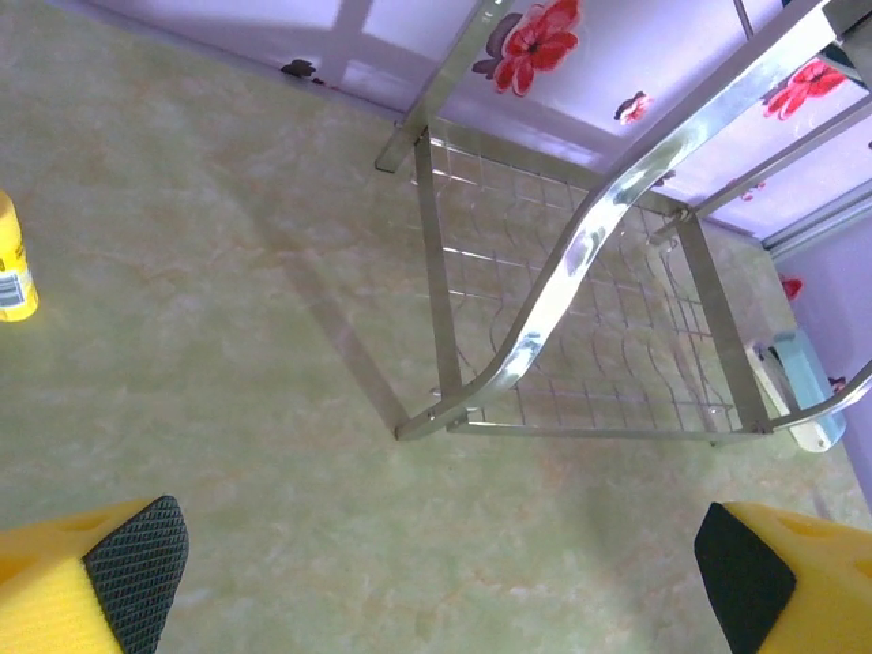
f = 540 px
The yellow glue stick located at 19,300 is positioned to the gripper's left.
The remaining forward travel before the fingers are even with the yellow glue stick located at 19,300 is 199 millimeters.
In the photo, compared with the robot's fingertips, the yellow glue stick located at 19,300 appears higher.
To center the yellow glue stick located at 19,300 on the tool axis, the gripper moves 244 millimeters left and 63 millimeters down.
